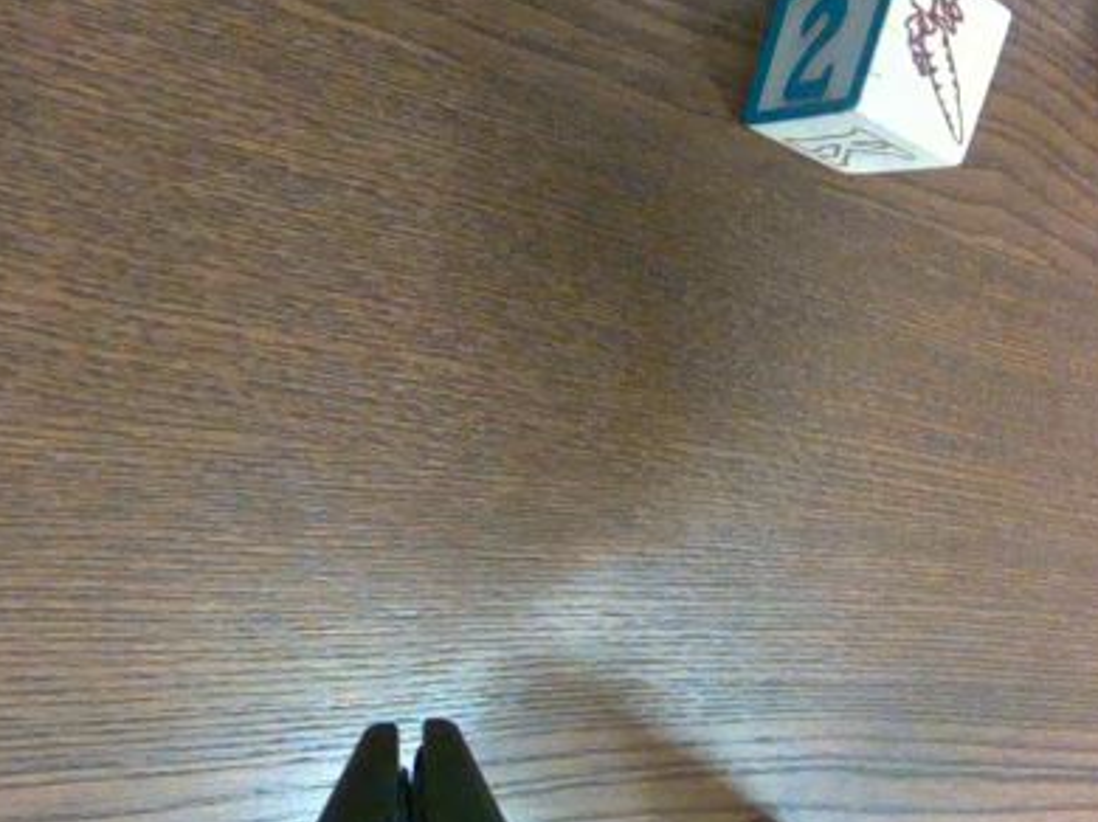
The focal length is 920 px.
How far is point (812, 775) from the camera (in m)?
0.241
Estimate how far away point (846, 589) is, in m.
0.231
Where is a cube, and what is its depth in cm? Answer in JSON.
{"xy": [888, 32], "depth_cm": 16.1}
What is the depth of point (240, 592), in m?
0.167
